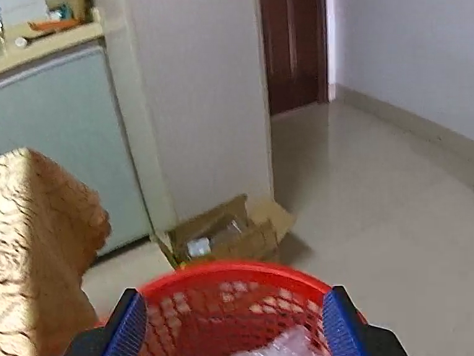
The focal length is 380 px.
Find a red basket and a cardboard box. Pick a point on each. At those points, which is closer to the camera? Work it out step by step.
Red basket: at (212, 312), depth ≈ 31.9 cm
Cardboard box: at (243, 231), depth ≈ 100.0 cm
Depths: 31.9 < 100.0
Closer to the camera: red basket
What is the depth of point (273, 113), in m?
2.142
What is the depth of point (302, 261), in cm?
120.9
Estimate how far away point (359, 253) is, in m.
1.206
